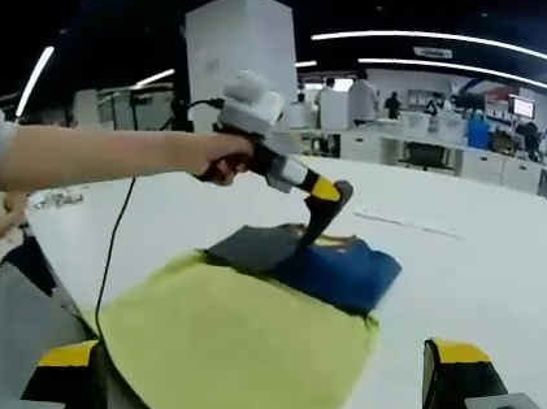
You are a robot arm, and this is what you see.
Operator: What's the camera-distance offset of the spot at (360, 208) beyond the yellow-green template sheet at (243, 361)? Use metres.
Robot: 0.419m
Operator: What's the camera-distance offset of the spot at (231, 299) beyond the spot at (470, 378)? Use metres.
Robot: 0.314m
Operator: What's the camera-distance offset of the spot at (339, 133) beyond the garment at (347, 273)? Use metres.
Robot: 2.094m
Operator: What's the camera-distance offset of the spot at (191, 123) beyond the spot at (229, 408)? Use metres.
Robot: 3.328m
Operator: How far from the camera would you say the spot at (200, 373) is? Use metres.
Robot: 0.252m
